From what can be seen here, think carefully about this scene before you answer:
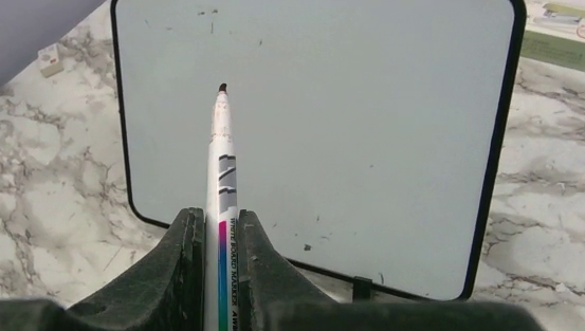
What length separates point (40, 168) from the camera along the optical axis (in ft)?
1.727

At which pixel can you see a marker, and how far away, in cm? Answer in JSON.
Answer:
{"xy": [222, 170], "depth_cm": 15.1}

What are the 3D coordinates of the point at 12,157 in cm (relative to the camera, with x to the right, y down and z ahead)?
(-35.9, -1.1, 54.9)

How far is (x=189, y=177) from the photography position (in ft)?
1.260

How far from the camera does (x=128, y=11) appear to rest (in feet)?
1.169

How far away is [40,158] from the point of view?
0.537 meters

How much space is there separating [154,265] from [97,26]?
2.328 feet

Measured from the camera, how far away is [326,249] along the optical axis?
13.82 inches

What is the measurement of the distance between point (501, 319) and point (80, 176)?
0.537 metres

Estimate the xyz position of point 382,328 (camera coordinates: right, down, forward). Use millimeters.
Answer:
(6, 12, 34)

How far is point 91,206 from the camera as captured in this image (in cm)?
47.5

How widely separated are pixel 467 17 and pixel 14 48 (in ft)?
2.304

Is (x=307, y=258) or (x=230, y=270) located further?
(x=307, y=258)

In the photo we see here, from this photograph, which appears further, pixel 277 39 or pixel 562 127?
pixel 562 127

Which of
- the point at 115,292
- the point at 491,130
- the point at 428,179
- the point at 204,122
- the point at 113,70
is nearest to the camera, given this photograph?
the point at 115,292

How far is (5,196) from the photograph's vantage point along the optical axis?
0.509 m

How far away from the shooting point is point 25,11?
2.254 ft

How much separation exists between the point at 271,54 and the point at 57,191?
0.327 m
